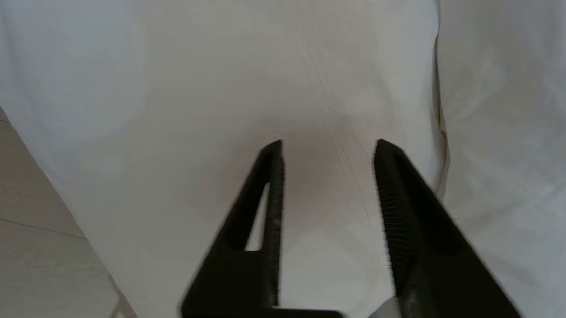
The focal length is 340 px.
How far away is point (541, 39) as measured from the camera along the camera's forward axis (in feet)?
0.559

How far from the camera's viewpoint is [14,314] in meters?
0.738

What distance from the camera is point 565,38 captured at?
0.169 meters

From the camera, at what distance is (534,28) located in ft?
0.555

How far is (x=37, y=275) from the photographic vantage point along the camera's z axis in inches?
28.94

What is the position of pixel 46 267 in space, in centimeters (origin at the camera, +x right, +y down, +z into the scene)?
(-50.3, 23.3, 73.6)

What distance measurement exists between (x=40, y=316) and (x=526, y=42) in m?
0.964

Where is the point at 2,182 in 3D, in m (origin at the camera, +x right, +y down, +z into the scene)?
(-0.567, 0.048, 0.706)

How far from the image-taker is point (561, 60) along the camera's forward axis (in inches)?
6.82

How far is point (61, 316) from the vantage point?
760mm

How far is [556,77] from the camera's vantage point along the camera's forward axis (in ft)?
0.580

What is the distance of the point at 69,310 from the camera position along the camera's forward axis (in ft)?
2.506

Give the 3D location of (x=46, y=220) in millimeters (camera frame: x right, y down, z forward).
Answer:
(-494, 130, 724)
